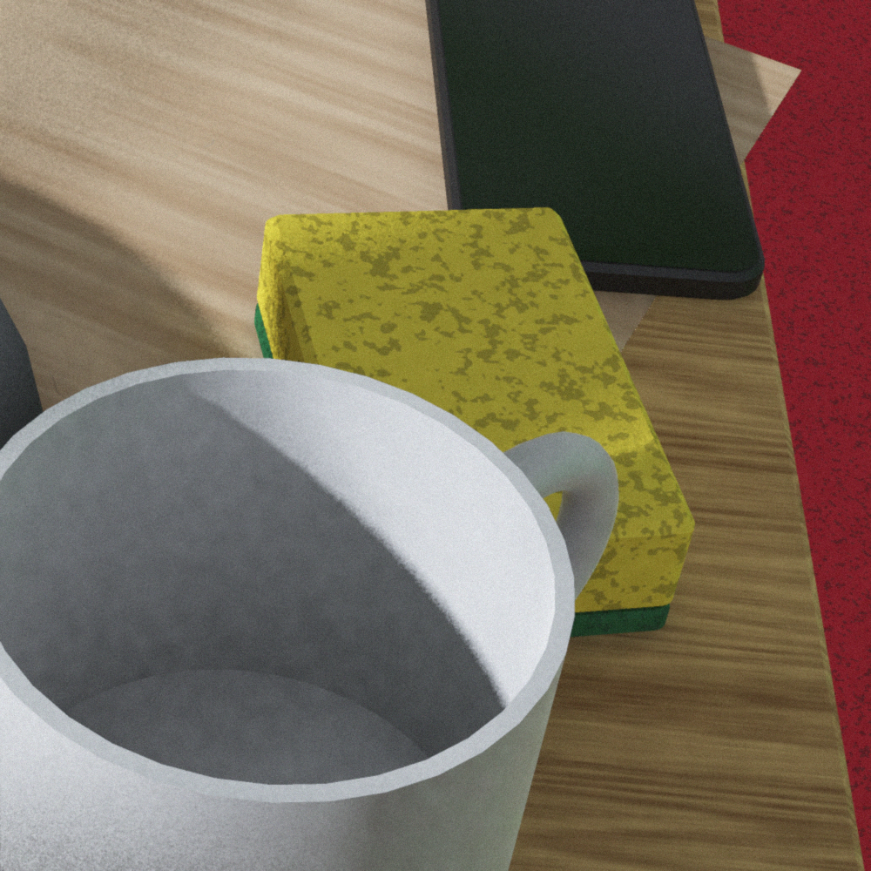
Operator: Measure the straight-line distance from the surface at <408, 333> to the mug near <280, 624>.
Robot: 7.5 centimetres
Operator: For this image, determine the depth of the mug near <280, 624>.
Robot: 40.9 centimetres
Operator: Work out how far the surface at <112, 388> is from the camera's viewpoint.
Robot: 36.1 centimetres
Operator: How far is the surface at <185, 345> from me, looking through this camera?
Robot: 48.9 centimetres
Operator: From the camera's point of view, is the surface at <217, 374> or the surface at <827, 390> farther away?
Robot: the surface at <827, 390>
